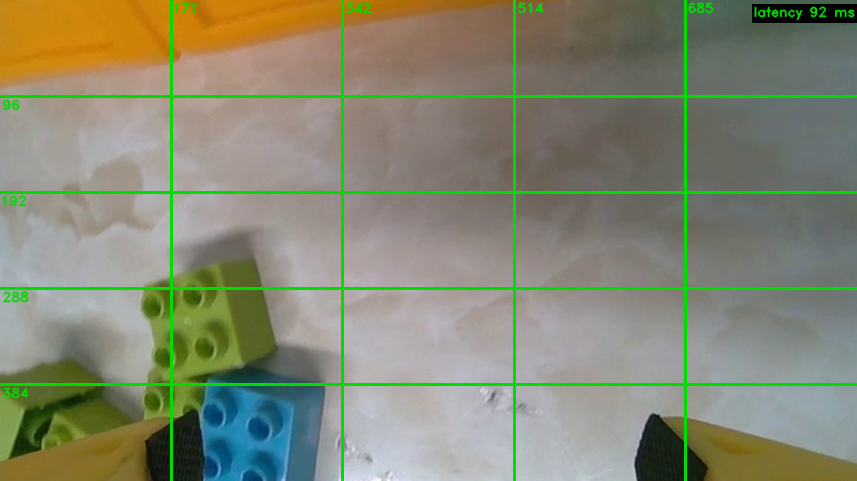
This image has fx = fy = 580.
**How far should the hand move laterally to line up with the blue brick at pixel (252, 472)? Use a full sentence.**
Lining my fingers up with the blue brick at pixel (252, 472) takes a sideways move of 4.8cm left.

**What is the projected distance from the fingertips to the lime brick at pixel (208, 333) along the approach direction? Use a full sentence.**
For the fingertips to be even with the lime brick at pixel (208, 333), the arm must advance 7.3cm.

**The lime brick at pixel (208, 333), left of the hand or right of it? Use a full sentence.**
From the hand's current position, the lime brick at pixel (208, 333) is to the left.

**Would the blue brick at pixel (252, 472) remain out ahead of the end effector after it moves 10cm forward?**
nope

